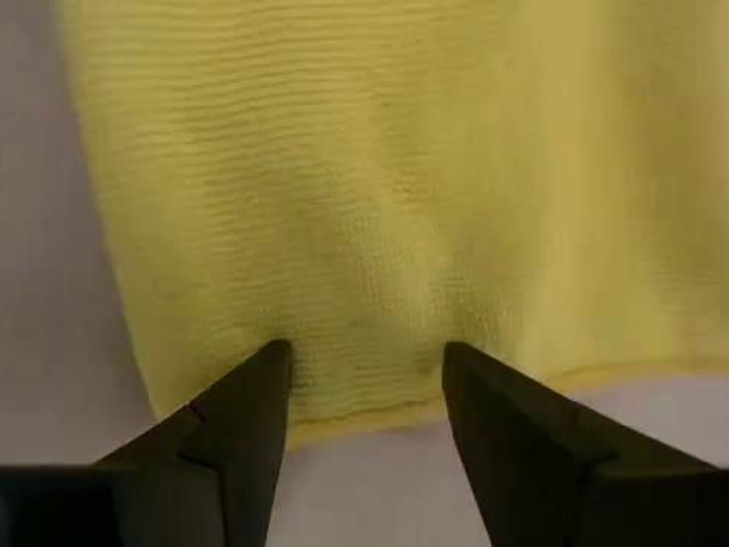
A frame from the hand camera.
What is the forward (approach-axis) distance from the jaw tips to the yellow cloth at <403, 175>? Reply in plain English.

The approach-axis offset between the TCP and the yellow cloth at <403, 175> is 0.7 centimeters.

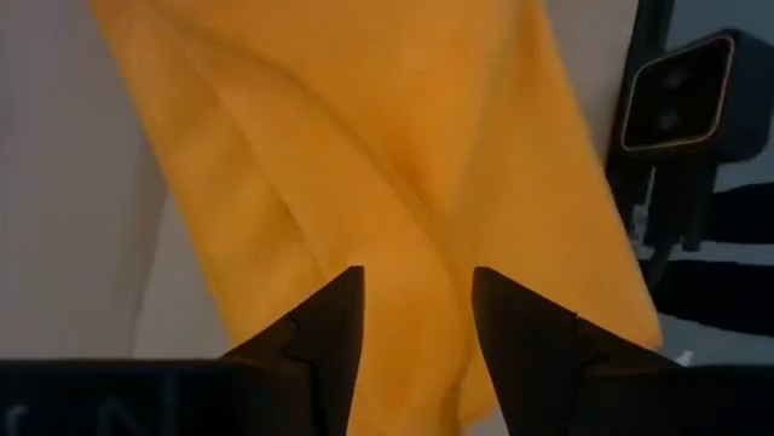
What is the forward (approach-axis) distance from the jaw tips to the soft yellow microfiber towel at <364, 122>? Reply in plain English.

The approach-axis offset between the TCP and the soft yellow microfiber towel at <364, 122> is 7.1 centimeters.

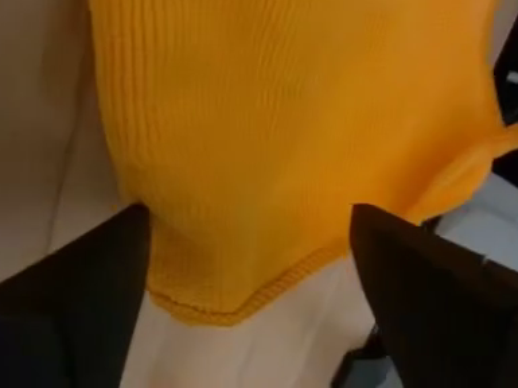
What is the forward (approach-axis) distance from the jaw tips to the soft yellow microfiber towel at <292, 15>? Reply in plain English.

The approach-axis offset between the TCP and the soft yellow microfiber towel at <292, 15> is 0.8 centimeters.

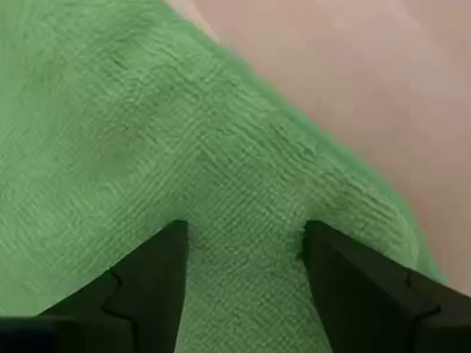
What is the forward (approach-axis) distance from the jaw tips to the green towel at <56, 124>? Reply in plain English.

The approach-axis offset between the TCP and the green towel at <56, 124> is 1.6 centimeters.

